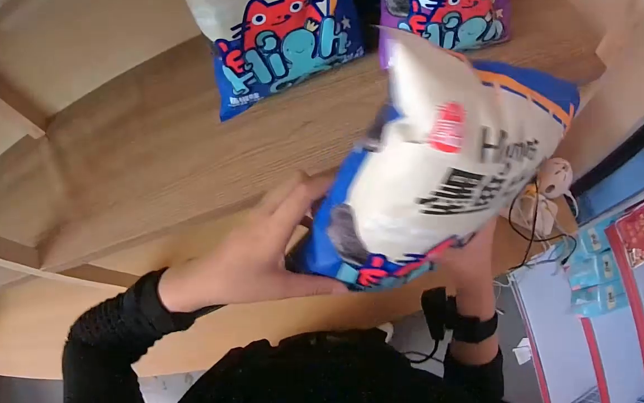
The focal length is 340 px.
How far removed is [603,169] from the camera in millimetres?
995

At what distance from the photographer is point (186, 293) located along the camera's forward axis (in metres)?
0.256

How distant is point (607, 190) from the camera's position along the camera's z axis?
1.079m

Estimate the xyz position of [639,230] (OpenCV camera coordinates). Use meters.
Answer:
(0.712, 0.093, 0.518)

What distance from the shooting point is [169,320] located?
0.866 feet

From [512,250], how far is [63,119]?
120.2 centimetres

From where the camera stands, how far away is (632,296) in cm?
54.6

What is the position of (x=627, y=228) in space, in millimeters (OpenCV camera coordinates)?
(688, 85, 541)

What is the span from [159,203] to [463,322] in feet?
1.298

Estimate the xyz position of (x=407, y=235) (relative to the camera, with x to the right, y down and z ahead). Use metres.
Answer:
(0.052, 0.021, 0.205)

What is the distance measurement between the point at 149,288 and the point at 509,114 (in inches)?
12.04

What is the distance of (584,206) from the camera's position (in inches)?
48.94

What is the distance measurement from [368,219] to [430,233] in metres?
0.041

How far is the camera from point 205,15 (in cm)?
26.4

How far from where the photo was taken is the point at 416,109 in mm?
148

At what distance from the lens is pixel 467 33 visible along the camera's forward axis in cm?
32.1
